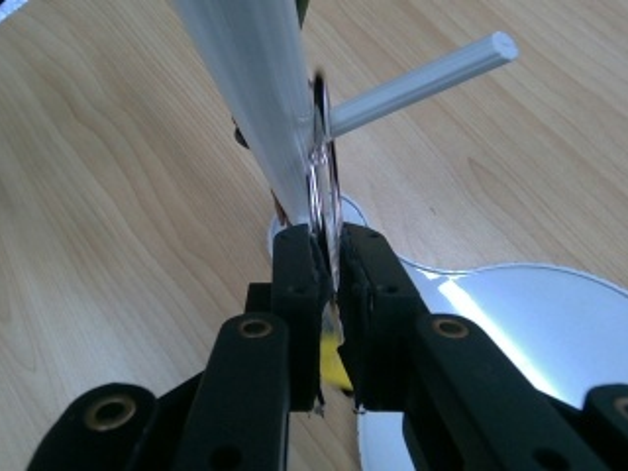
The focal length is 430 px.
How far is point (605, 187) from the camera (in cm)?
23.5
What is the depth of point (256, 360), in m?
0.064
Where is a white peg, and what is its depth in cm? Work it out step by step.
Position in the image: (422, 79)
Endpoints: (331, 123), (513, 42)
Size in the image = sqrt((513 - 331)^2 + (123 - 42)^2) = 199 px
Real size: about 4.2 cm
Distance from the camera = focal length * real size / size in the image = 430 * 4.2 / 199 = 9.1 cm
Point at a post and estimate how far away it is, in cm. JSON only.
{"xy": [254, 89], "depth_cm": 8.0}
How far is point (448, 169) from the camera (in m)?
0.251
